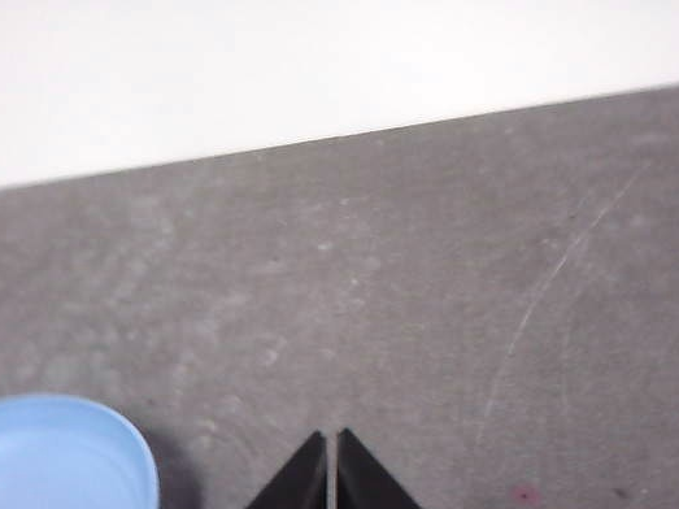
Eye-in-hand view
The gripper is lined up with the blue plate seen at <34, 490> once it moves 147 mm left and 118 mm down.
The camera sees the blue plate seen at <34, 490> at a depth of 293 mm.
